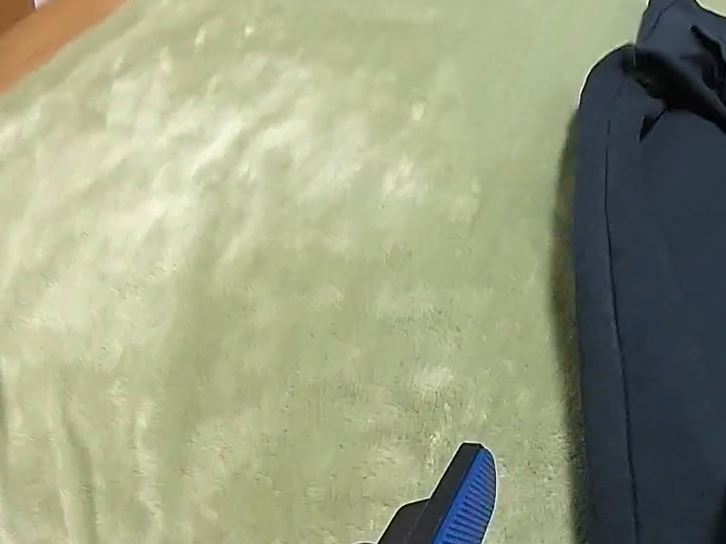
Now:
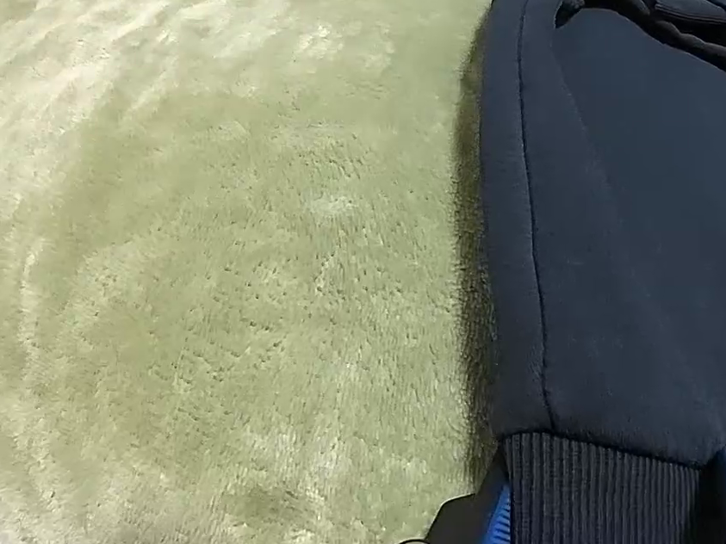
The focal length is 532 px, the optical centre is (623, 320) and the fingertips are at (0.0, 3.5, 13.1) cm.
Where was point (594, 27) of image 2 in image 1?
[677, 135]
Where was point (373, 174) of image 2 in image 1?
[473, 343]
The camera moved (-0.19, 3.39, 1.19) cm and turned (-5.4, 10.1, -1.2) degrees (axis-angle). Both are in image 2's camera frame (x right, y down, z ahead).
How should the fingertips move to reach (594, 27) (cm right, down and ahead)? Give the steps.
In image 1: (677, 135)
Lens distortion: too large to triangulate
Depth by eye ≈ 25.4 cm
Right of the camera ≈ -1.6 cm
Down from the camera ≈ -15.8 cm
Offset = (right, down, depth) − fingertips = (-1.6, -15.8, 25.4) − (0.0, 3.5, 13.1) = (-1.6, -19.3, 12.3) cm
Between the fingers? no
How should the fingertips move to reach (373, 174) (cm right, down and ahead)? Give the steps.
In image 1: (473, 343)
Lens distortion: too large to triangulate
Depth by eye ≈ 14.1 cm
Right of the camera ≈ -7.4 cm
Down from the camera ≈ -4.3 cm
Offset = (right, down, depth) − fingertips = (-7.4, -4.3, 14.1) − (0.0, 3.5, 13.1) = (-7.4, -7.8, 1.0) cm
Between the fingers? no
